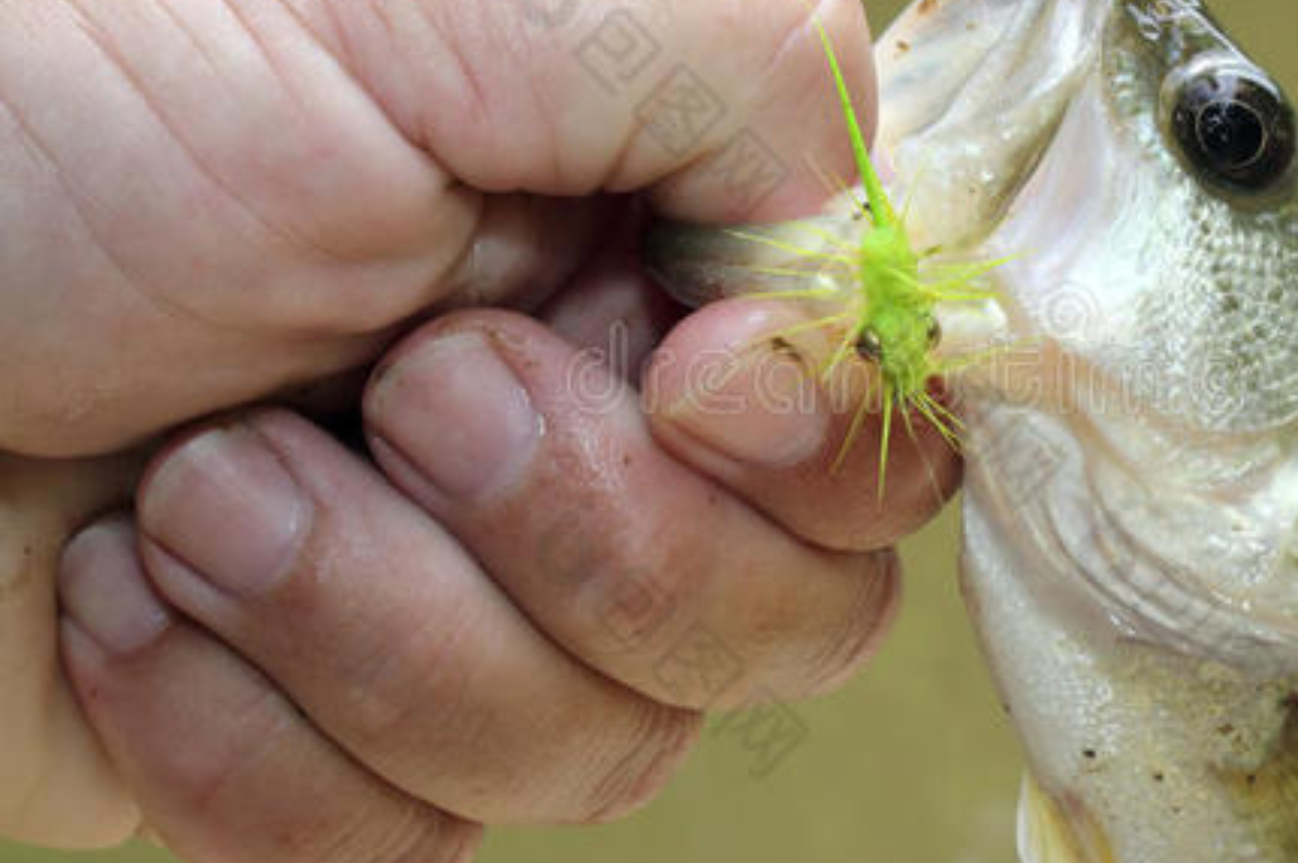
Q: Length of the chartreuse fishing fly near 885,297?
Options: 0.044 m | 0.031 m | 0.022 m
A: 0.044 m
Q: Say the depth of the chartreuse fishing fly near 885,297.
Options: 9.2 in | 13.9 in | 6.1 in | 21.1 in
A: 9.2 in
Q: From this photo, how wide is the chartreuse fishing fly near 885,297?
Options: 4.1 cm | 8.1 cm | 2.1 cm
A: 2.1 cm
